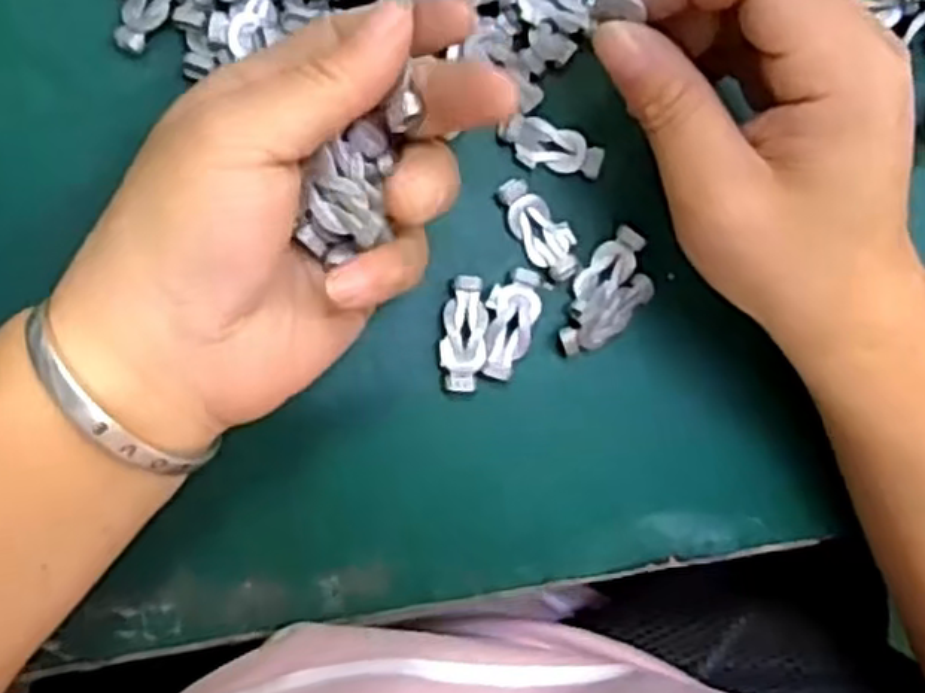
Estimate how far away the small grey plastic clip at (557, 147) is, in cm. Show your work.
Edges: (497, 130), (600, 169)
Real size ≈ 3.5 cm
Apparent size = √((600 - 497)² + (169 - 130)²) = 110 px
Focal length ≈ 980 px
Depth = focal length · real size / apparent size = 980 · 3.5 / 110 = 31.2 cm
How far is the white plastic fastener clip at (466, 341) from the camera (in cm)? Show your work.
Edges: (466, 275), (460, 393)
Real size ≈ 3.6 cm
Apparent size = √((466 - 460)² + (393 - 275)²) = 118 px
Depth = focal length · real size / apparent size = 980 · 3.6 / 118 = 29.9 cm
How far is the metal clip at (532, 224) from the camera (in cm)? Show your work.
Edges: (497, 191), (577, 270)
Real size ≈ 3.5 cm
Apparent size = √((577 - 497)² + (270 - 191)²) = 112 px
Depth = focal length · real size / apparent size = 980 · 3.5 / 112 = 30.6 cm
